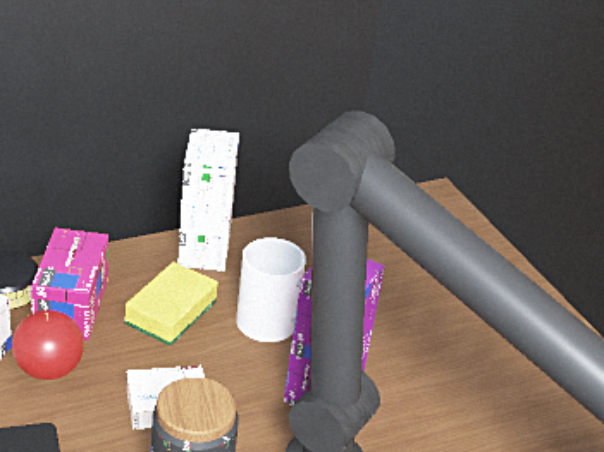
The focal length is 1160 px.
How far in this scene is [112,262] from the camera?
1.525 metres

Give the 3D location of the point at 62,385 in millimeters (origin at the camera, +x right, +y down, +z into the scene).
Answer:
(-278, 187, 1329)

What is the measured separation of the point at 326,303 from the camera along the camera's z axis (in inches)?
43.37

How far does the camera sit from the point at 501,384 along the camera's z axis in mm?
1421

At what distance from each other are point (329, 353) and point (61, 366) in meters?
0.346

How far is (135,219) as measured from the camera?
191.2cm

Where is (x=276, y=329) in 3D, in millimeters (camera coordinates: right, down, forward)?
(-32, 127, 1422)

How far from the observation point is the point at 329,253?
1070 millimetres

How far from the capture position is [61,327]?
4.270 ft

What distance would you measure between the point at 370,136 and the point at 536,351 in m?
0.233

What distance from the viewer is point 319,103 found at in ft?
6.381

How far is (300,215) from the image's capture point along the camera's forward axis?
1.658 metres

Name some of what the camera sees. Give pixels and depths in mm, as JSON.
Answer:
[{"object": "can", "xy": [6, 275], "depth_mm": 1423}]
